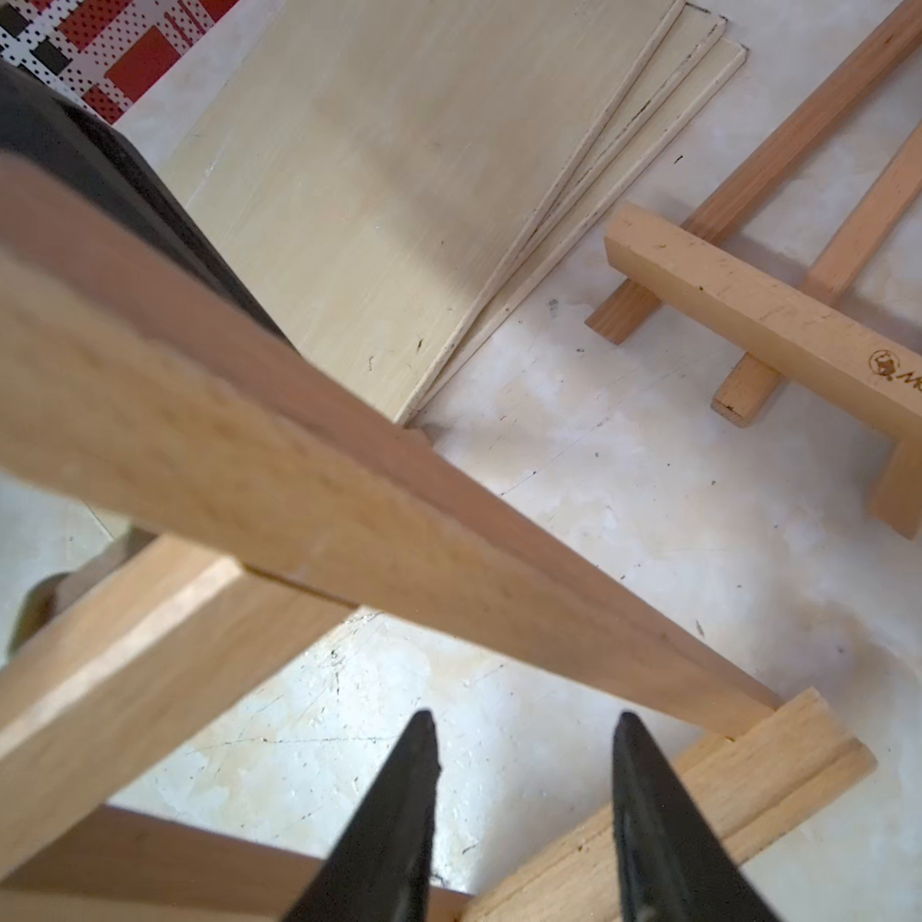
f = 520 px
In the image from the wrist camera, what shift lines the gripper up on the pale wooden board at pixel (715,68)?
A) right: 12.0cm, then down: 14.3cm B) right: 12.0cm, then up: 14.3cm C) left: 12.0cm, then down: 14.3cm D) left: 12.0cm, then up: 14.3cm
B
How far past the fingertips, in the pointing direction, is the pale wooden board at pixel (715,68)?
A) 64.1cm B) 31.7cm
B
